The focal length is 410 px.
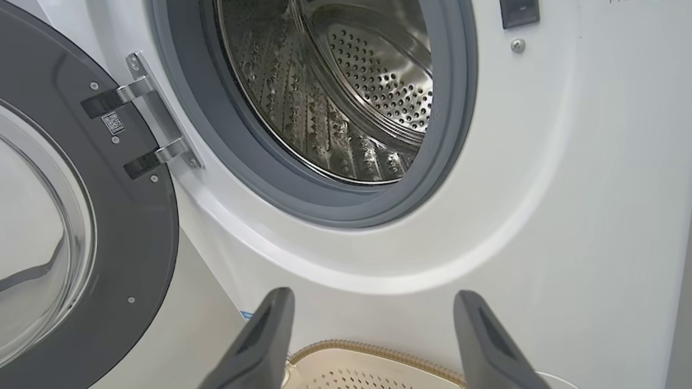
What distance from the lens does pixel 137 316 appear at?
474 mm

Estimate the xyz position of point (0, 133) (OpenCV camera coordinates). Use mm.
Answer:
(-311, -55, 372)

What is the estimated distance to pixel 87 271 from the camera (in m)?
0.43

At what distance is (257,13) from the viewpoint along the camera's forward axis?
0.54 metres

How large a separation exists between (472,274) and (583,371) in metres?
0.13

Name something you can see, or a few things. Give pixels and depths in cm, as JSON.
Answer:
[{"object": "grey gasket", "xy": [448, 145], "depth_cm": 30.8}, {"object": "shiny steel drum", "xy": [345, 62], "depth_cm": 63.2}]

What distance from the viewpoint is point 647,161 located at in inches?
8.90

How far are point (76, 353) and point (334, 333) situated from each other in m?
0.30

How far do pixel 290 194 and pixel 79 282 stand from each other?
0.790ft

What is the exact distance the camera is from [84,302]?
1.429 feet

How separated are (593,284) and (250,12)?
47.8cm

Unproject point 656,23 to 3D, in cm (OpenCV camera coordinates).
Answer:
(14.9, -8.2, 19.4)

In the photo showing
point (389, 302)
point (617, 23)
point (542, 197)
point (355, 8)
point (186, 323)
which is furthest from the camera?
point (186, 323)

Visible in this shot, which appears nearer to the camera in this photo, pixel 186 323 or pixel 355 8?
pixel 355 8

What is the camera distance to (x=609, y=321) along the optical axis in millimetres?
294

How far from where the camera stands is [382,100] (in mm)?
641

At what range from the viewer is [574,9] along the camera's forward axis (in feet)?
0.71

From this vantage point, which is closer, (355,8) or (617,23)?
(617,23)
